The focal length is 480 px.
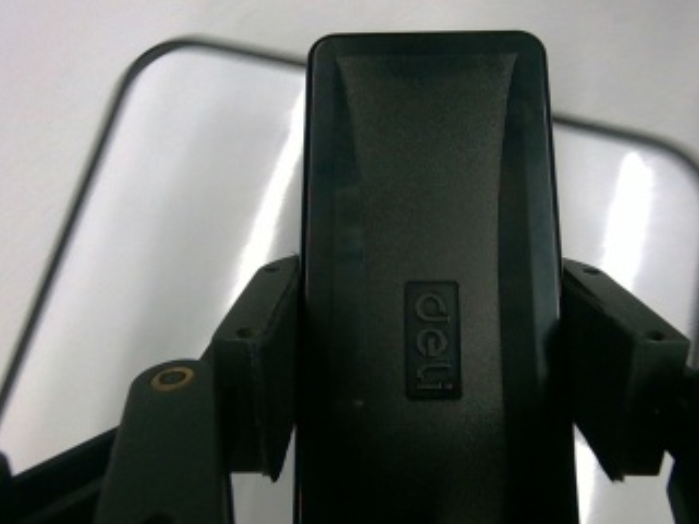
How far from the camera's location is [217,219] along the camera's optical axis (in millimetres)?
131

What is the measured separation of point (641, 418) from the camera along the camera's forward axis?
6.1cm

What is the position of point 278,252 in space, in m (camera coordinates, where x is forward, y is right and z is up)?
(0.127, -0.018, 0.003)

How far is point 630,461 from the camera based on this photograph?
6.4 centimetres

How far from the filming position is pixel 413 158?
0.084 metres

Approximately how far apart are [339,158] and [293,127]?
5.1 centimetres

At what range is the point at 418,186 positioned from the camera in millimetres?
83

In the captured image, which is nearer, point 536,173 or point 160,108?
point 536,173

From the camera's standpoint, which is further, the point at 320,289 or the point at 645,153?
the point at 645,153

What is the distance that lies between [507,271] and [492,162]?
20mm

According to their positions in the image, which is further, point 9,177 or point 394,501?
point 9,177

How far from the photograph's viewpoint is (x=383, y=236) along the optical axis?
8.2 cm

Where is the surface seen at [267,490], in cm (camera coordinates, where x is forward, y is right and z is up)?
(10.7, -1.8, -5.1)

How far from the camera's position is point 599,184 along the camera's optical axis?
115mm

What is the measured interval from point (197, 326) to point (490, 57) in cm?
9.5

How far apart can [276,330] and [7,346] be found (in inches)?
4.32

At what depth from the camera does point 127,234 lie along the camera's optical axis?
5.34 inches
